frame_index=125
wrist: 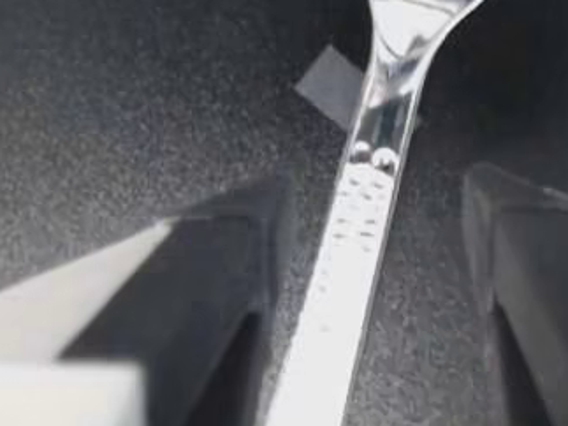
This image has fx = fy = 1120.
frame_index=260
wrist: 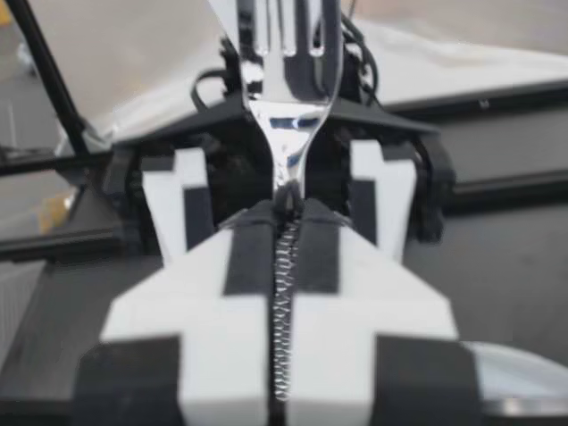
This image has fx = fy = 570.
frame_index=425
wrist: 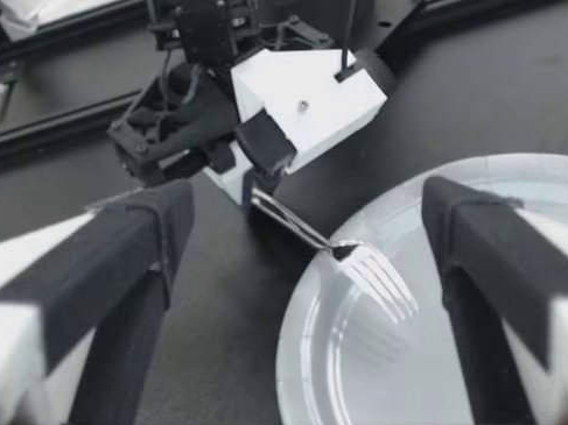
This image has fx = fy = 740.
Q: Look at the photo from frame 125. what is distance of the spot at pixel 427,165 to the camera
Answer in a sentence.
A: It's about 17.6 cm away.
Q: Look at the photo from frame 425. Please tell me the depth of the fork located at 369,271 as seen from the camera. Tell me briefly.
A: 46.6 cm.
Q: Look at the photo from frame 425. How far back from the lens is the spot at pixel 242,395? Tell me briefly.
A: Close to 44.0 cm.
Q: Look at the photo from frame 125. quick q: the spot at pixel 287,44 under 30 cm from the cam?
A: Yes.
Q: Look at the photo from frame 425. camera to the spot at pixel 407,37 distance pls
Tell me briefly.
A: 62.6 cm from the camera.
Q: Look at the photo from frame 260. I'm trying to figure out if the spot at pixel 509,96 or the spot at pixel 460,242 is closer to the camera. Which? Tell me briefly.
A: Closer: the spot at pixel 460,242
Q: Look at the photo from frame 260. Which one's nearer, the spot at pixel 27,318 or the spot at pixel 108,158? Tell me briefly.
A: Going with the spot at pixel 27,318.
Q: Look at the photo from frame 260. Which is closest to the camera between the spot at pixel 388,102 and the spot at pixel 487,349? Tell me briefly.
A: The spot at pixel 487,349.
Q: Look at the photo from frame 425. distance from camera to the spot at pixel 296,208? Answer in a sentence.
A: Its depth is about 52.8 cm.
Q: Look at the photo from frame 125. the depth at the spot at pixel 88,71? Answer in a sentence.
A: That's 17.9 cm.
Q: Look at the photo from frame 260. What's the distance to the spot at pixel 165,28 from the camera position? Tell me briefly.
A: Roughly 75.0 cm from the viewpoint.
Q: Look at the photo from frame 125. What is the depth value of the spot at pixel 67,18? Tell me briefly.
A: Depth: 17.6 cm.
